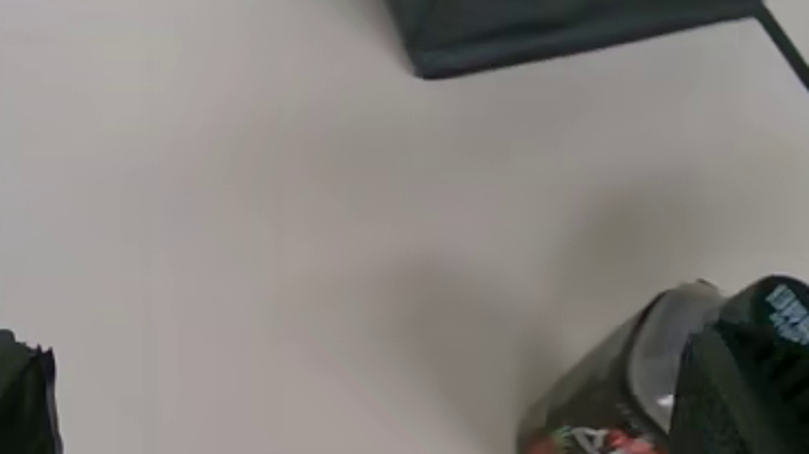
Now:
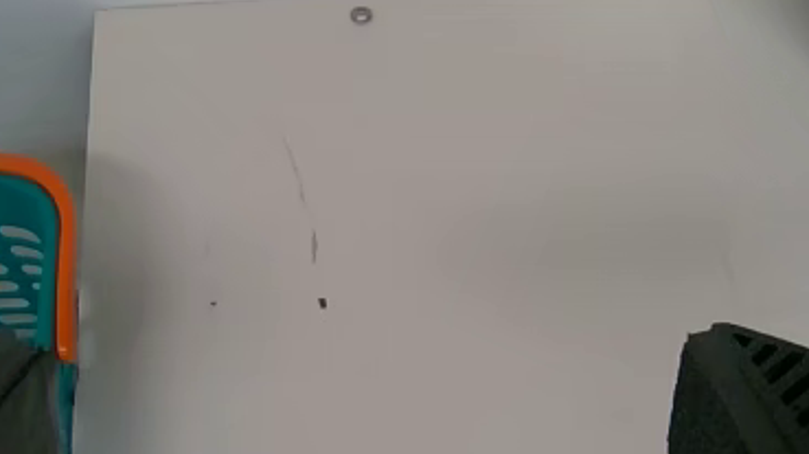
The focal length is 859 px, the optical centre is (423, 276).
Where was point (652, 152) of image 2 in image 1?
[177, 162]
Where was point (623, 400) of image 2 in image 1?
out of view
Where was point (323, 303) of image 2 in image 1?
out of view
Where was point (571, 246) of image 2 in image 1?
[82, 306]
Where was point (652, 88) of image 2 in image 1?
[169, 78]
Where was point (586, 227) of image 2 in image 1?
[100, 275]
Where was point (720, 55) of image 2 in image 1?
[249, 27]
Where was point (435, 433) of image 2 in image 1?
out of view
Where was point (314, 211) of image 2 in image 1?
out of view
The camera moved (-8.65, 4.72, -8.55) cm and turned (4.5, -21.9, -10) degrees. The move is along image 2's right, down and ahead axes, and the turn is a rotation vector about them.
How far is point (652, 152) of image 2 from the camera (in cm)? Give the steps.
Same point in image 1: (177, 162)
Lens distortion: small
Without the rotation = (177, 162) rotated by (-4.5, 21.9, 10) degrees = (528, 222)
Disparity in x = 528 - 652 = -124 px
Pixels from centre = 528 - 423 = 105 px
Depth = (focal length * move right - pixels from centre * move ahead) / disparity = (859 * (-8.65) - 105 * (-8.55)) / (-124) = (-7430.35 - (-897.75)) / (-124) = -6532.6 / (-124) = 52.7 cm
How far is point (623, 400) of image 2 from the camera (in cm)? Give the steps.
Same point in image 1: out of view, so can't triangulate
Depth by eye ≈ 44.6 cm
